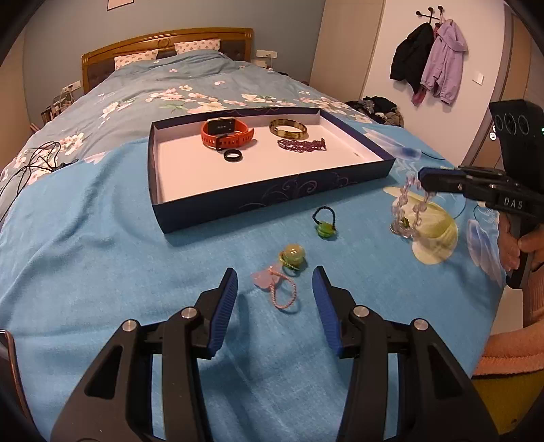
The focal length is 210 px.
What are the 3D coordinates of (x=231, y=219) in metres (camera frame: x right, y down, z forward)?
(-0.037, 0.001, 0.178)

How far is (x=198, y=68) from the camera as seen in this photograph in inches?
48.15

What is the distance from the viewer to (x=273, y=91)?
2.926ft

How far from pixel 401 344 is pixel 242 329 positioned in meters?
0.091

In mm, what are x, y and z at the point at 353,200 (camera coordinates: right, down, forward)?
(87, -21, 221)

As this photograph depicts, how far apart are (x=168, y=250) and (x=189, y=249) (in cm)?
1.8

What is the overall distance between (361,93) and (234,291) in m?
2.236

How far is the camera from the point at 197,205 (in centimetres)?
15.3

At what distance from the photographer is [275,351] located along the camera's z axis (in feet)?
0.357

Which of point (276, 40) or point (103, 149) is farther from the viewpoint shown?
point (276, 40)

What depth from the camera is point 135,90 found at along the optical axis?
0.608 meters

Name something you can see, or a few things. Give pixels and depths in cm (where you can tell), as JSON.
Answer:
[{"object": "orange watch", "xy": [226, 132]}, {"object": "amber bangle", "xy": [288, 128]}, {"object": "navy tray", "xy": [272, 200], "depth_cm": 19.2}, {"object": "black ring", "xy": [233, 155]}, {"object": "pink hair tie", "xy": [262, 279]}, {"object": "purple bead bracelet", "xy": [302, 144]}]

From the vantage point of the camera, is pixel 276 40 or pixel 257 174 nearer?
pixel 257 174

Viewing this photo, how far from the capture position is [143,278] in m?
0.126

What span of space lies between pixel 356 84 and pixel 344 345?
2.316m

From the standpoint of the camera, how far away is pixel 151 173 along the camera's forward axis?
0.162 m

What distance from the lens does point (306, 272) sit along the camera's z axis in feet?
0.501

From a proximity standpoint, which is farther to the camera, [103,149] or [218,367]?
[103,149]
